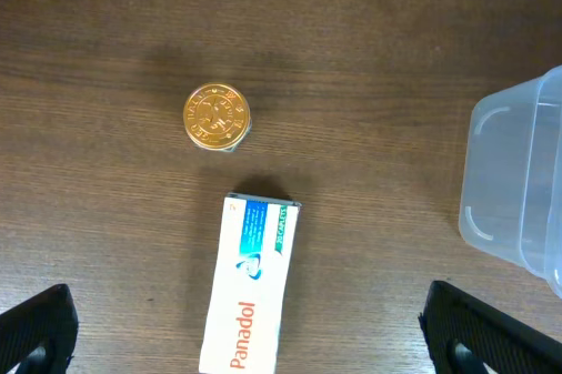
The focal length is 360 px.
the gold-lidded small jar vertical alignment error from the gripper's centerline, hand camera (millimetres; count up as positive): 12
the container seen at x=534, y=187 sideways correction (millimetres; positive means right): 163
the gold-lidded small jar side relative to gripper (left/right): left
the gold-lidded small jar offset from the fingertips along pointing direction (millimetres): 137
